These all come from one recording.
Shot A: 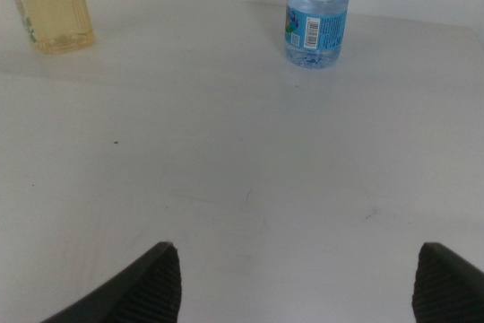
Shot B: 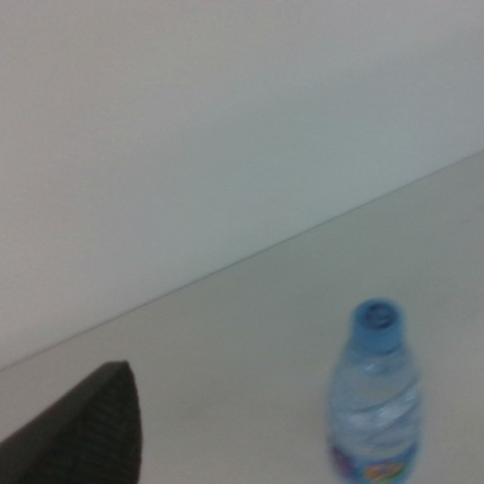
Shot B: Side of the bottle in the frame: right.
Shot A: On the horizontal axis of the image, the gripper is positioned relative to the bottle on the left.
